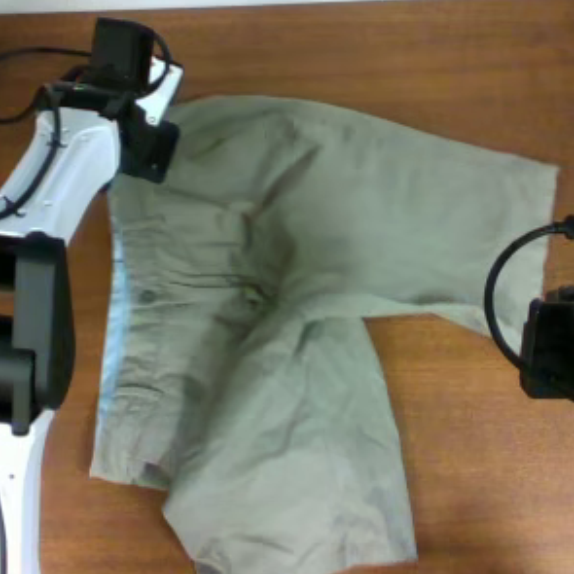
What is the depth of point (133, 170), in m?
0.932
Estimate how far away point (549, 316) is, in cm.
55.3
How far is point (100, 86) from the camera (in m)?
0.758
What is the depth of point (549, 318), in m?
0.553
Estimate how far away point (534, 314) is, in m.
0.554
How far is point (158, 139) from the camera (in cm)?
93.1
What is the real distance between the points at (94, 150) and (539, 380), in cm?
37.8
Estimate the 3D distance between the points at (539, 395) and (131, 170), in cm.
51.6
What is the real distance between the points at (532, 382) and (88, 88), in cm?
43.4
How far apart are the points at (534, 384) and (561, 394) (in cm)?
2.0
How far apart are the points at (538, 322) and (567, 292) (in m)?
0.037
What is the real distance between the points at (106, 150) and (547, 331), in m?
0.375
